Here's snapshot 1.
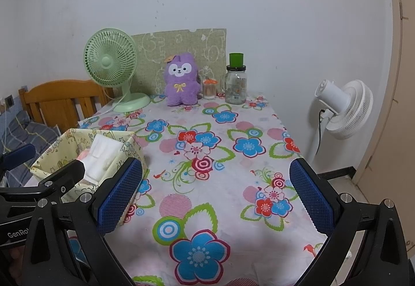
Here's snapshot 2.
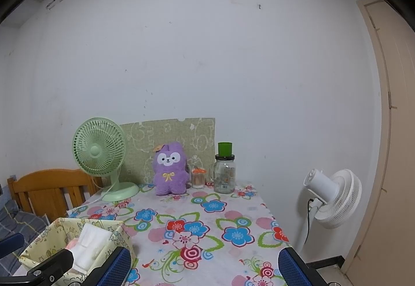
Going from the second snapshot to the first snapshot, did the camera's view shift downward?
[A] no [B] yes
B
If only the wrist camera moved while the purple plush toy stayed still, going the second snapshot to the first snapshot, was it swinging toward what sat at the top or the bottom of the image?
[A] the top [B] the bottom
B
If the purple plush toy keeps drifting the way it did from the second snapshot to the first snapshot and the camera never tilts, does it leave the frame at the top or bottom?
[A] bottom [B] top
B
